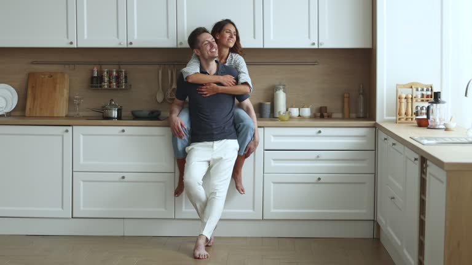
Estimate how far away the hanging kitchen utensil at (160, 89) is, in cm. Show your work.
Opposite edges: (160, 65), (160, 102)
Physical size ≈ 29.9 cm
Apparent size = 102 − 65 = 37 px
Focal length ≈ 590 px
Depth = focal length × physical size ÷ apparent size = 590 × 29.9 ÷ 37 = 476.8 cm
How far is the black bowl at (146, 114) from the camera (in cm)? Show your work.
Opposite edges: (131, 114), (160, 114)
Physical size ≈ 22.2 cm
Apparent size = 160 − 131 = 29 px
Depth = focal length × physical size ÷ apparent size = 590 × 22.2 ÷ 29 = 451.7 cm
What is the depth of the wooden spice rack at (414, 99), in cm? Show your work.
Opposite edges: (414, 82), (414, 122)
Physical size ≈ 28.6 cm
Apparent size = 122 − 82 = 40 px
Depth = focal length × physical size ÷ apparent size = 590 × 28.6 ÷ 40 = 421.9 cm
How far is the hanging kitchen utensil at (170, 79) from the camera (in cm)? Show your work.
Opposite edges: (169, 66), (169, 102)
Physical size ≈ 29.0 cm
Apparent size = 102 − 66 = 36 px
Depth = focal length × physical size ÷ apparent size = 590 × 29.0 ÷ 36 = 475.3 cm
